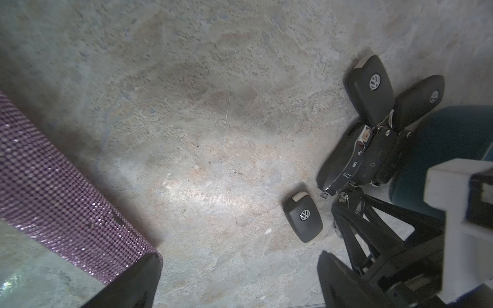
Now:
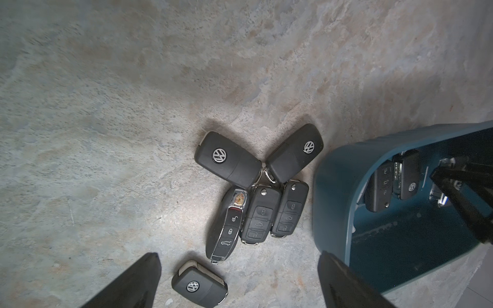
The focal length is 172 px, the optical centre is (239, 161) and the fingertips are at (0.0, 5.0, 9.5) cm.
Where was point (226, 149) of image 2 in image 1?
[381, 76]
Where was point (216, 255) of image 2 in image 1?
[333, 187]
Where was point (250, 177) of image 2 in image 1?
[382, 115]
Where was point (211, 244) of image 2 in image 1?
[332, 175]
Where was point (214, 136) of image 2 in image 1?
[376, 61]
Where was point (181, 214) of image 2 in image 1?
[308, 142]
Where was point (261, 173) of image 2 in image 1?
[389, 114]
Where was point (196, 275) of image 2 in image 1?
[310, 204]
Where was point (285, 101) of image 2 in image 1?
[422, 47]
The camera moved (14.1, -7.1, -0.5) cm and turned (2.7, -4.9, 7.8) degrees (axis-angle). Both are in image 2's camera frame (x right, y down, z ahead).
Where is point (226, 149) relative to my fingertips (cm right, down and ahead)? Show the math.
Match in image 1: (381, 76)
Lens distortion: small
Corrected for the turn = (381, 76) rotated by (-2.7, 4.9, -7.8) degrees = (390, 60)
Disparity in x = 390 - 226 = 164 px
Pixels from centre = 390 - 239 = 151 px
Depth = (focal length * move right - pixels from centre * move ahead) / disparity = (172 * 14.1 - 151 * (-0.5)) / 164 = (2425.2 - (-75.5)) / 164 = 2500.7 / 164 = 15.2 cm
Right of the camera = (x - centre x) * depth / focal length = (226 - 239) * 15.2 / 172 = -1.1 cm
Down from the camera = (y - centre y) * depth / focal length = (149 - 161) * 15.2 / 172 = -1.1 cm
From the fingertips = (right, down, depth) - fingertips = (-1.1, -1.1, 15.2) - (0.0, 5.0, 9.5) = (-1.1, -6.1, 5.7) cm
Between the fingers? no
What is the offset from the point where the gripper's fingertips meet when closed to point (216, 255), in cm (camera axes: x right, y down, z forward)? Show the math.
Match in image 1: (333, 187)
Lens distortion: small
Corrected for the turn = (333, 187) rotated by (-2.7, 4.9, -7.8) degrees = (357, 182)
Disparity in x = 357 - 216 = 141 px
Pixels from centre = 357 - 239 = 118 px
Depth = (focal length * move right - pixels from centre * move ahead) / disparity = (172 * 14.1 - 118 * (-0.5)) / 141 = (2425.2 - (-59)) / 141 = 2484.2 / 141 = 17.6 cm
Right of the camera ≈ -2.4 cm
Down from the camera ≈ 8.9 cm
From the fingertips = (right, down, depth) - fingertips = (-2.4, 8.9, 17.6) - (0.0, 5.0, 9.5) = (-2.4, 3.9, 8.1) cm
Between the fingers? no
